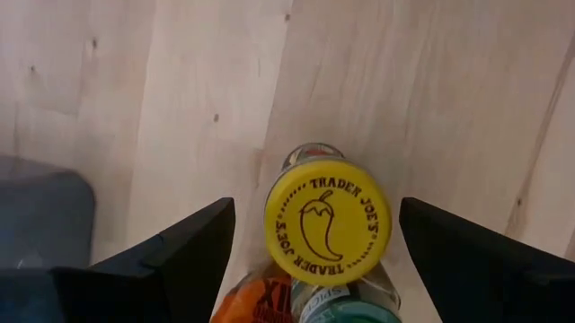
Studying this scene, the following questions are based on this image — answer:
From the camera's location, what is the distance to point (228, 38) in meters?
0.200

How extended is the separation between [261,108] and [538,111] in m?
0.193

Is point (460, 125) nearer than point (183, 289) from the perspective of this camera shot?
No

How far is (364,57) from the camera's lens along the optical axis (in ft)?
0.654

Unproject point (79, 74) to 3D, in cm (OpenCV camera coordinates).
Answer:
(-15.1, -6.5, 20.7)

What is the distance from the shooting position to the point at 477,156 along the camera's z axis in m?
0.206

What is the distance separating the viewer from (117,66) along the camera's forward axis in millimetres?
206

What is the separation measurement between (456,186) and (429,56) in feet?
0.309

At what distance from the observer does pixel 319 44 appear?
0.653 ft

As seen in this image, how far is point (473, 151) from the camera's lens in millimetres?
205

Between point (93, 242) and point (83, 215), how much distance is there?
0.030 meters

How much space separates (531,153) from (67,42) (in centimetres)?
33.8

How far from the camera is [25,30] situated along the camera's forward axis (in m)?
0.204

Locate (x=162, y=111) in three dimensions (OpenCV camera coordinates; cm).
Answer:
(-9.2, -3.8, 20.9)

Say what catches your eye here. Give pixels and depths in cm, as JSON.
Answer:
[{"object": "green lid", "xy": [350, 310], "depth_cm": 11.1}, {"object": "yellow-lidded jar", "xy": [328, 221], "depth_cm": 10.6}, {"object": "packet", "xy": [256, 306], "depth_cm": 16.4}]

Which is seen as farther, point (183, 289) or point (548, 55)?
point (548, 55)

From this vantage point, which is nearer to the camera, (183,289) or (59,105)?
(183,289)

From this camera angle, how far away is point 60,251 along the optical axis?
0.192 metres
